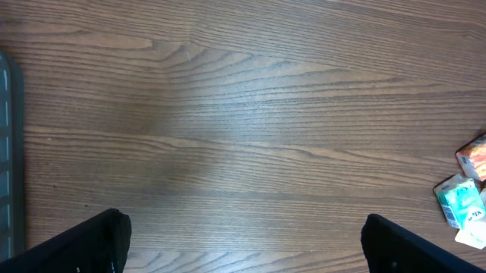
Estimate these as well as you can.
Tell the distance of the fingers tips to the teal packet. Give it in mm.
450 millimetres from the fingertips.
